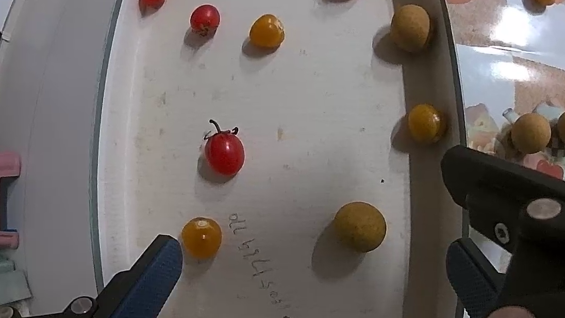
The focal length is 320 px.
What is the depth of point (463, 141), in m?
0.148
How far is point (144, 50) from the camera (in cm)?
19.9
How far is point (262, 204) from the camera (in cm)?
17.8
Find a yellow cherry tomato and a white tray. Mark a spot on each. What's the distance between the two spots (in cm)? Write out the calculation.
Yellow cherry tomato: pixel (267, 30), depth ≈ 17.6 cm
White tray: pixel (319, 109), depth ≈ 18.2 cm
Difference in the image plane ≈ 5.5 cm
Depth difference = 18.2 − 17.6 = 0.6 cm
Straight-line distance = √(difference in the image plane² + depth difference²) = √(5.5² + 0.6²) = 5.5 cm
